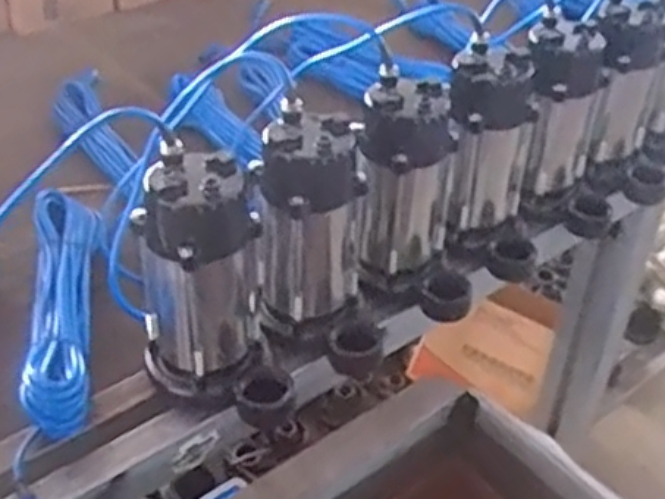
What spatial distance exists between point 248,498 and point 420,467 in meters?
0.213

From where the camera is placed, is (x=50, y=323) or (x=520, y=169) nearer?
(x=50, y=323)

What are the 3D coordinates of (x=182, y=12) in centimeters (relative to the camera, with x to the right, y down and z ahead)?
(-26.0, -41.1, 157.4)

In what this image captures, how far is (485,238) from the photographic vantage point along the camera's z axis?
3.512 ft

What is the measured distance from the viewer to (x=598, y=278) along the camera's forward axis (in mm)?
1394

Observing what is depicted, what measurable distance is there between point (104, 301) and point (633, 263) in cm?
79.0

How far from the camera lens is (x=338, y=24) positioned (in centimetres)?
136.4

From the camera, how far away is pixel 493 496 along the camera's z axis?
0.978m

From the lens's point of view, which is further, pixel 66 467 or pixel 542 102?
pixel 542 102

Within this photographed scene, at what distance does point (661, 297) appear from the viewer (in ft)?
6.780

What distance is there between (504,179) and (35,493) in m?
0.595

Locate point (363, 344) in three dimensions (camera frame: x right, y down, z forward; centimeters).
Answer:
(3.0, 9.4, 89.7)

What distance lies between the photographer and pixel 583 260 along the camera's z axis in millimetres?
1360

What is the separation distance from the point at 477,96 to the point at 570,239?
0.916 feet

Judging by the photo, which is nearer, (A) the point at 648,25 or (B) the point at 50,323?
(B) the point at 50,323

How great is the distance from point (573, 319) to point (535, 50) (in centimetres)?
55.7

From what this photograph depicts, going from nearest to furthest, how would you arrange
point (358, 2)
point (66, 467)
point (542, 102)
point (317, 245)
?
point (66, 467)
point (317, 245)
point (542, 102)
point (358, 2)

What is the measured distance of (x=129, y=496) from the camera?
0.834 m

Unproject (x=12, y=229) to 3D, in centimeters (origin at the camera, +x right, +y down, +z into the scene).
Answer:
(-40.5, -2.5, 114.7)

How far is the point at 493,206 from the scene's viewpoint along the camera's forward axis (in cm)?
105.2

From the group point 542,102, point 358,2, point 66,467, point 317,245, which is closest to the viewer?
point 66,467

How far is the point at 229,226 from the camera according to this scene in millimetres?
776

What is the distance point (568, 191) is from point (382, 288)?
0.291 metres
